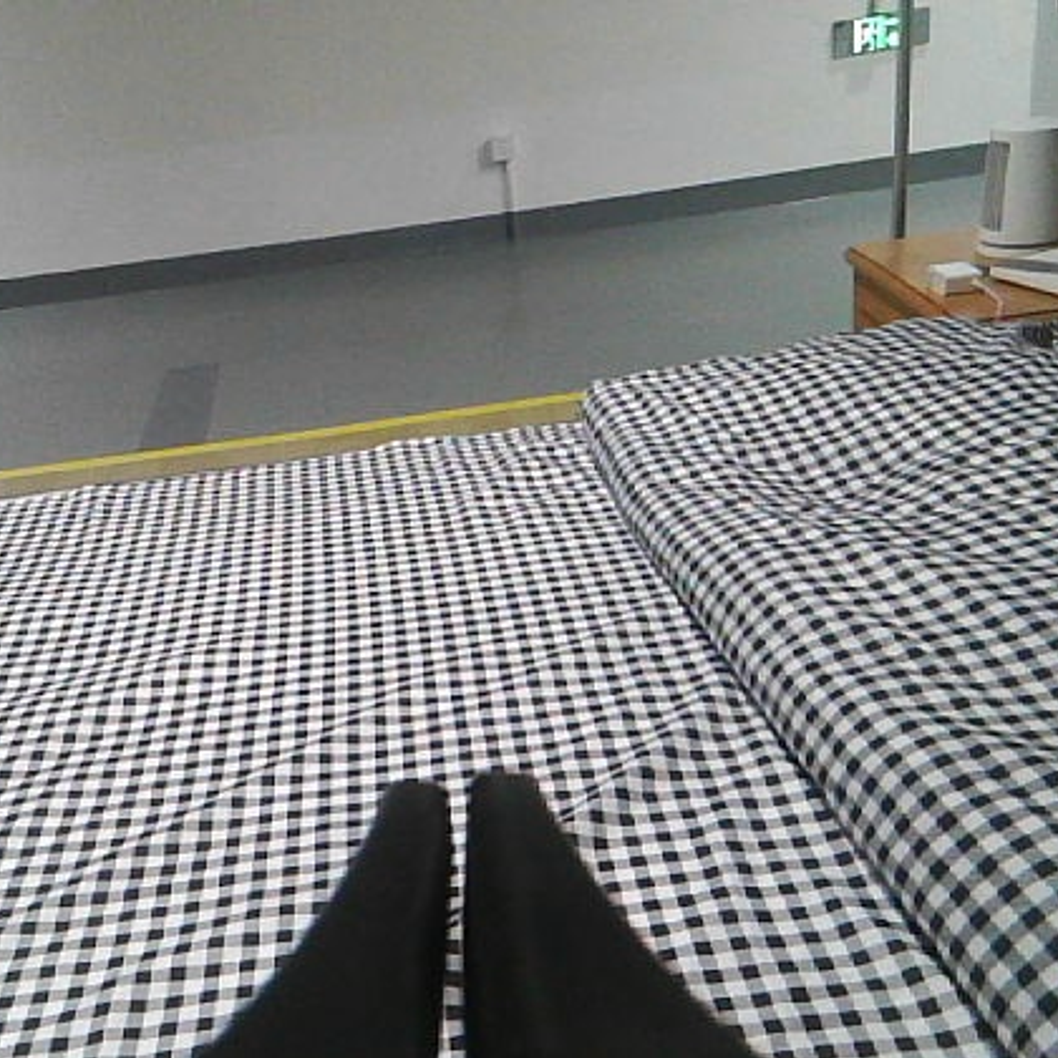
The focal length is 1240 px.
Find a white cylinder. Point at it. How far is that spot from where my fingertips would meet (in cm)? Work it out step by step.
Where the fingertips would meet: pixel (457, 862), depth: about 12.0 cm
White cylinder: pixel (1026, 162), depth: about 184.6 cm
Ahead = object depth - fingertip depth = 184.6 - 12.0 = 172.6 cm
Right of the fingertips: about 84.1 cm
Down from the fingertips: about -60.4 cm
Total distance = sqrt(ahead^2 + right^2 + down^2) = sqrt(172.6^2 + 84.1^2 + (-60.4)^2) = 201.3 cm
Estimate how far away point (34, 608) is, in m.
1.232
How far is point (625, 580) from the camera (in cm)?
112.8
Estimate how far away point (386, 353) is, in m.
3.664
